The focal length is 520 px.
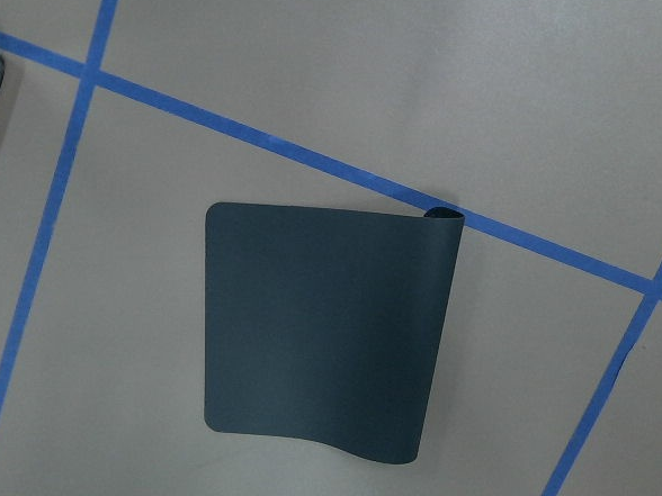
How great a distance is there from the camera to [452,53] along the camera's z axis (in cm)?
31.8

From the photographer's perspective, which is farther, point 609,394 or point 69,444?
point 69,444

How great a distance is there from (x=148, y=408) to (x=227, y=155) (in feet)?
0.624

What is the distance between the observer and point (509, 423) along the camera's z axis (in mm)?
362

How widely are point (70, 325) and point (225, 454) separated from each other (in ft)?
0.470

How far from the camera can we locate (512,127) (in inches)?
12.78

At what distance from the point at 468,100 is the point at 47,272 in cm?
30.3

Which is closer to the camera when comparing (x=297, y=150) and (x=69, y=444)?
(x=297, y=150)

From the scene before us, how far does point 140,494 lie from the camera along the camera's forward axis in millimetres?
386

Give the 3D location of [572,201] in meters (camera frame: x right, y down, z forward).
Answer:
(0.154, -0.030, 0.331)

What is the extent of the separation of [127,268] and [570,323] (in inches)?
11.81

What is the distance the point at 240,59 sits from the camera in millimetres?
324

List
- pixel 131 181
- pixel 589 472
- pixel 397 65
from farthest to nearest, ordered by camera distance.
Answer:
1. pixel 589 472
2. pixel 131 181
3. pixel 397 65

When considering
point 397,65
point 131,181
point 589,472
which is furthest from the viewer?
point 589,472

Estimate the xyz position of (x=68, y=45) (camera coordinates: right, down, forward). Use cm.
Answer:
(-16.7, -12.9, 32.7)

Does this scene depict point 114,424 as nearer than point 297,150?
No

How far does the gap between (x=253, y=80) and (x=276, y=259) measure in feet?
0.379

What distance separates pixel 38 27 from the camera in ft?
1.070

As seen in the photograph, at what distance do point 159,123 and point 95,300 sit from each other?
0.131 meters

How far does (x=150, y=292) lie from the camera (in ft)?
1.169

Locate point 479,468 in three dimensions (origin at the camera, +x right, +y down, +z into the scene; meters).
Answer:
(0.105, 0.156, 0.369)

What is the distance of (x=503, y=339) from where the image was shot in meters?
0.351

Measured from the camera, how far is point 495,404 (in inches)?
14.16
